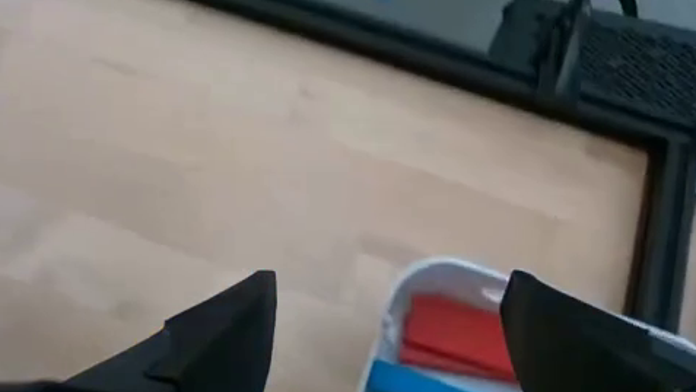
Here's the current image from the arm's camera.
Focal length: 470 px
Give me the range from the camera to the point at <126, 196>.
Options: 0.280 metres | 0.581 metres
0.280 metres
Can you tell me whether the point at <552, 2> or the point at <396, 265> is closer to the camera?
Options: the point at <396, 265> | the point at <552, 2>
the point at <396, 265>
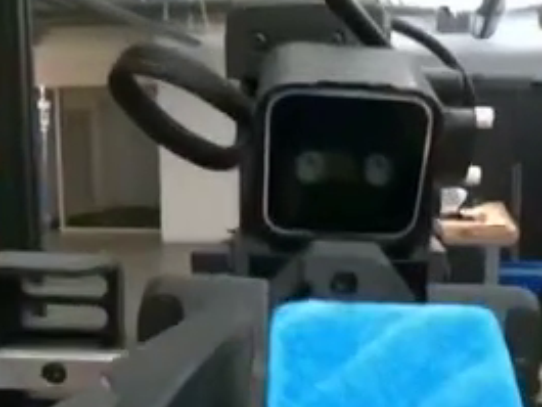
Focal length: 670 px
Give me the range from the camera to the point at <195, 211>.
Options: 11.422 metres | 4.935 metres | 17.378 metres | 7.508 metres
4.935 metres
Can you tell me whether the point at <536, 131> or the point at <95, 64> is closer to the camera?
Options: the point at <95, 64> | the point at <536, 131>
the point at <536, 131>
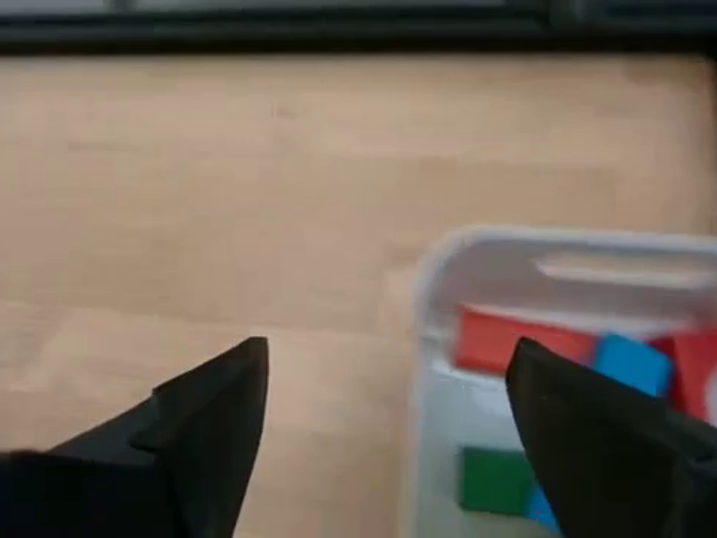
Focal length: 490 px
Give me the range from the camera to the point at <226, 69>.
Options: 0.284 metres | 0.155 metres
0.284 metres
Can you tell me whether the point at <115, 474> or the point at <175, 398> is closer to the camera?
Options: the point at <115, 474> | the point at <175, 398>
the point at <115, 474>
